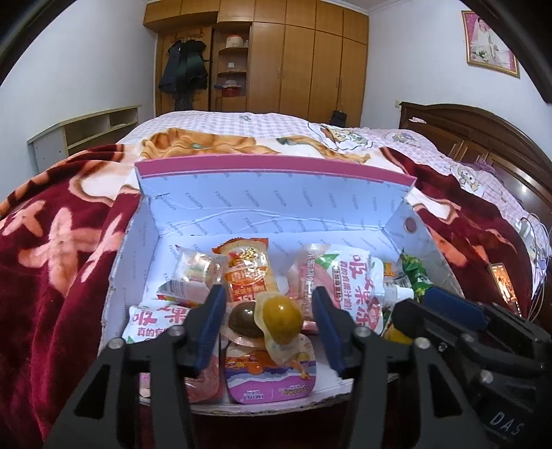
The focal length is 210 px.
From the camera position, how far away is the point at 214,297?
4.14 inches

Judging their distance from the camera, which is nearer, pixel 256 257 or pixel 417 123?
pixel 256 257

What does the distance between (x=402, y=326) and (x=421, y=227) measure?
14.4 centimetres

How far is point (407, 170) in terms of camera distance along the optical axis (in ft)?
1.793

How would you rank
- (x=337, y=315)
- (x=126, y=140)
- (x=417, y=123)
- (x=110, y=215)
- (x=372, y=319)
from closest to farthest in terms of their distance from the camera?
(x=337, y=315), (x=372, y=319), (x=110, y=215), (x=126, y=140), (x=417, y=123)

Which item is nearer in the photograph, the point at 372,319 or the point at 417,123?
the point at 372,319

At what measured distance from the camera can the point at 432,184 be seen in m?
0.490

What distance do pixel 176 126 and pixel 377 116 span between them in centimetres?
253.1

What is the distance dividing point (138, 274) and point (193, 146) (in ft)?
1.471

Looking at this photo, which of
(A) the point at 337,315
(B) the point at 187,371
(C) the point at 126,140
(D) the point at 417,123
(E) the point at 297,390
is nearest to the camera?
(B) the point at 187,371

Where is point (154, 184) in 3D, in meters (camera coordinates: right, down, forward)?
(-0.098, -0.044, 0.162)

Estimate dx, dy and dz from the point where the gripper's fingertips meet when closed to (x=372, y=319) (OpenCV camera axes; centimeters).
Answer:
(7.8, 2.7, 0.3)

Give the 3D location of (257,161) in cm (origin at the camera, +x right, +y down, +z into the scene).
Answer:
(-0.8, -6.0, 16.4)

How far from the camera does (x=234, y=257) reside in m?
0.169

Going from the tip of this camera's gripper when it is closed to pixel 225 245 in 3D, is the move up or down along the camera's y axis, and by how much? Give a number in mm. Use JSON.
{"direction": "up", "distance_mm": 27}

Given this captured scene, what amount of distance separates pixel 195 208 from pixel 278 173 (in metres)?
0.084

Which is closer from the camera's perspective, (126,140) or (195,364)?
(195,364)

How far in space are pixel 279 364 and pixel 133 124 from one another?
7.243 feet

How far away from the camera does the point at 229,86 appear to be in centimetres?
232.8

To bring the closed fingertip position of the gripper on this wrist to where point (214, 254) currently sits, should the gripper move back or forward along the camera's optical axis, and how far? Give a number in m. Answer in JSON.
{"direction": "forward", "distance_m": 0.026}

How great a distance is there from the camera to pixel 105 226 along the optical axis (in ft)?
0.711

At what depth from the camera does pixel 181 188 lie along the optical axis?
171mm

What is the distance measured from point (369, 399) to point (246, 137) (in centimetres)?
68.6

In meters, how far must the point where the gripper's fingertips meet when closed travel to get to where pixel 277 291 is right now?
0.027

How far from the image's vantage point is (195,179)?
0.167m

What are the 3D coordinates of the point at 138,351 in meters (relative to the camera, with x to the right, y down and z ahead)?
(-0.051, 0.046, 0.064)

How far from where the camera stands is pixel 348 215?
0.731 ft
